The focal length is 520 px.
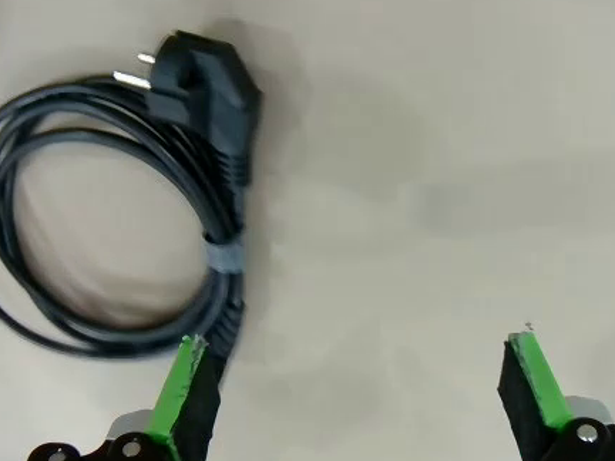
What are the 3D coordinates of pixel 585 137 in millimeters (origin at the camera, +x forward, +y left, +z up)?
(195, -118, 40)

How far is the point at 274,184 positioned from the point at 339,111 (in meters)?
0.043

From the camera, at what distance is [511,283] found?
231 millimetres

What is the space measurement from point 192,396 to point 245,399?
0.174 metres

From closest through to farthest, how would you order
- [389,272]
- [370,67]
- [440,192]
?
[370,67] < [440,192] < [389,272]

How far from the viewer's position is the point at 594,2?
0.169 meters

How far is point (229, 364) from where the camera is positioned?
27.5 cm

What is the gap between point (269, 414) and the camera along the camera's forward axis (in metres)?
0.290

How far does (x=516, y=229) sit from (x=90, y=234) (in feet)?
0.675

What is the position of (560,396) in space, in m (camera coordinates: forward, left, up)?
(0.104, -0.057, -0.039)

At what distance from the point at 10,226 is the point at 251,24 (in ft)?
0.553

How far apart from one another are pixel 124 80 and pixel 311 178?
3.61 inches

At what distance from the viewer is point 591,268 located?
223 millimetres

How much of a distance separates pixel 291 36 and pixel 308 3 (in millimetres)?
15

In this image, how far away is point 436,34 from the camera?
0.186m

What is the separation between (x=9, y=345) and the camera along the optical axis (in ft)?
0.973

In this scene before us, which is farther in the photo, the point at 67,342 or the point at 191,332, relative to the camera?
the point at 67,342

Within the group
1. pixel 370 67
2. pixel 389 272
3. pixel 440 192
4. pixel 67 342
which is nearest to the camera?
pixel 370 67

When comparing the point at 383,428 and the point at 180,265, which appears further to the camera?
the point at 383,428

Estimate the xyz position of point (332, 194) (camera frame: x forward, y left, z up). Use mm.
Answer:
(221, -11, 16)

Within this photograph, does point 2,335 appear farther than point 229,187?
Yes

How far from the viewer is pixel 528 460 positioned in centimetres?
10.6

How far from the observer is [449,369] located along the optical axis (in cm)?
25.9
